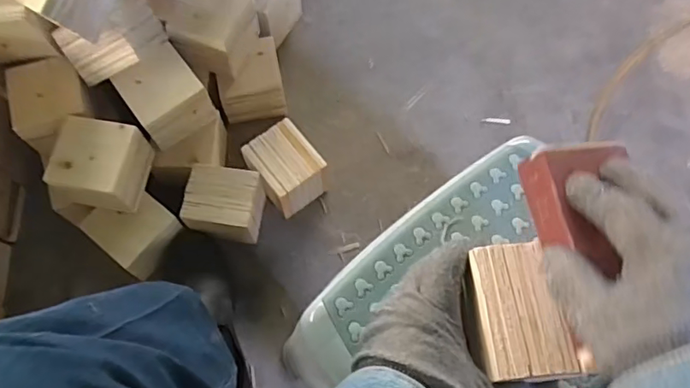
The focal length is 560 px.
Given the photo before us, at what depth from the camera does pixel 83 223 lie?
0.740 metres

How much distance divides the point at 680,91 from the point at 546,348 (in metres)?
0.725

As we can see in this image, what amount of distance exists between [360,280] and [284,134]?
34.2cm

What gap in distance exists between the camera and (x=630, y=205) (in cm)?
34.1

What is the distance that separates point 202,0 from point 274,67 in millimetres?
170

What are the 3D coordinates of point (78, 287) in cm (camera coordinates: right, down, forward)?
(-38.9, 13.7, 79.1)

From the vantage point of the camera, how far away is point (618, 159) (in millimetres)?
398

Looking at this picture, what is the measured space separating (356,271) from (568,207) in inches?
7.37

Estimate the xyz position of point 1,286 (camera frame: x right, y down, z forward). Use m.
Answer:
(-0.507, 0.137, 0.794)

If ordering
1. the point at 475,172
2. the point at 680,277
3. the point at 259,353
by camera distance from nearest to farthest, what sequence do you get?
1. the point at 680,277
2. the point at 475,172
3. the point at 259,353

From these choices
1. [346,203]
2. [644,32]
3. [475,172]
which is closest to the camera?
[475,172]

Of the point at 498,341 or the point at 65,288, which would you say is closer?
the point at 498,341

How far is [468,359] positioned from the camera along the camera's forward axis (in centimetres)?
38.9

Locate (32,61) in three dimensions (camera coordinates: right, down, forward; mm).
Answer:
(-426, -181, 744)

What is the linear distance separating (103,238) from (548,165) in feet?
1.928

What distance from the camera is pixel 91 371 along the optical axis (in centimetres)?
32.3

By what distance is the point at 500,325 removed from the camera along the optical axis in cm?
38.5

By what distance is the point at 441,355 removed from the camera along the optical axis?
0.375 meters

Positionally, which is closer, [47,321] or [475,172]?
[47,321]

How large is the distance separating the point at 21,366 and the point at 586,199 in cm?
35.0

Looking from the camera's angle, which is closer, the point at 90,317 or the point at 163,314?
the point at 90,317

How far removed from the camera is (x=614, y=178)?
386 millimetres

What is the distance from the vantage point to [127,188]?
2.338ft
